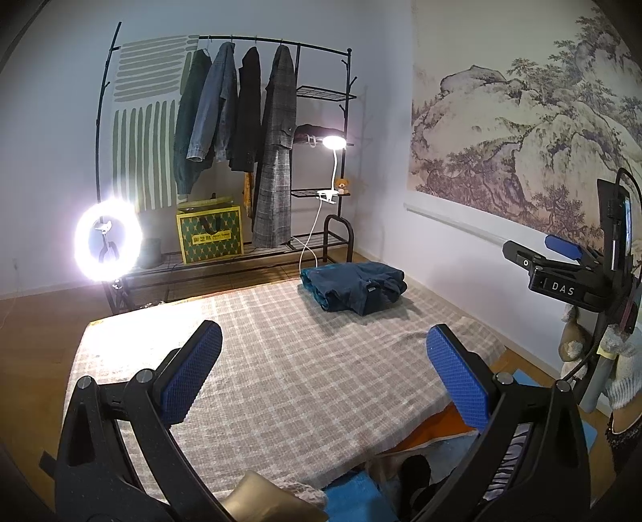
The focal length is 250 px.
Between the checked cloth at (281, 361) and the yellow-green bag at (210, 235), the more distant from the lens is the yellow-green bag.
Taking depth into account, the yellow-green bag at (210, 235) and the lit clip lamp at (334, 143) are 74.9cm apart.
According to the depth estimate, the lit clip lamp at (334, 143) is 107.1cm from the camera.
